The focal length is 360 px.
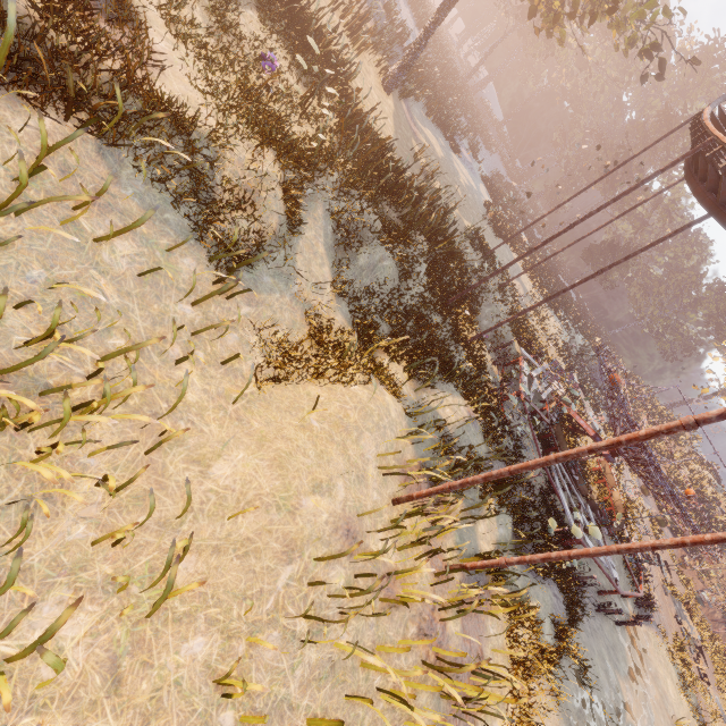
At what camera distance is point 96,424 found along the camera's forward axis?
478 cm

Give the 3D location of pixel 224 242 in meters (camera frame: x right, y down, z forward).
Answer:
(-2.77, -2.41, 7.23)

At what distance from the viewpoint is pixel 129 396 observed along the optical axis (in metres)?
5.29

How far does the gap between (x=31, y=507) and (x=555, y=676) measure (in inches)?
508

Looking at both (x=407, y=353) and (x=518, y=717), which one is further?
(x=407, y=353)

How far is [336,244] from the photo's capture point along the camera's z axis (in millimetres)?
10711

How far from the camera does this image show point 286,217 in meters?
8.75

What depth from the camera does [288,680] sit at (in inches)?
188

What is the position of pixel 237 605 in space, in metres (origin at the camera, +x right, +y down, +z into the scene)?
(-1.65, 3.19, 4.78)

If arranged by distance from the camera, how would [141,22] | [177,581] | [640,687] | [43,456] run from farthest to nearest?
[640,687]
[141,22]
[177,581]
[43,456]

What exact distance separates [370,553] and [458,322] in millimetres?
12093

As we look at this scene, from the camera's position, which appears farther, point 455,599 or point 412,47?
point 412,47

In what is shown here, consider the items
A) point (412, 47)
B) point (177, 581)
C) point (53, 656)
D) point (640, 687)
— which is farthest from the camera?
point (412, 47)

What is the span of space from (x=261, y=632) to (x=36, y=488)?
3231mm

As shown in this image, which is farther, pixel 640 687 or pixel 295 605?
pixel 640 687

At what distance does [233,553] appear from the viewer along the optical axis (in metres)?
5.10

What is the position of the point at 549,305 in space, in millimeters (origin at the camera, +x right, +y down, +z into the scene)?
(16675, -5119, 32438)

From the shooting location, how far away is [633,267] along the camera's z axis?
50.8 meters

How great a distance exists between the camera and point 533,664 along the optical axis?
9266 mm

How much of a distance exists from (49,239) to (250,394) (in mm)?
3707

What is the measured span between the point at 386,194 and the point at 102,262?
1104cm

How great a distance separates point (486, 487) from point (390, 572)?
20.6 ft

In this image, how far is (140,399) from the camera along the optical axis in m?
5.38
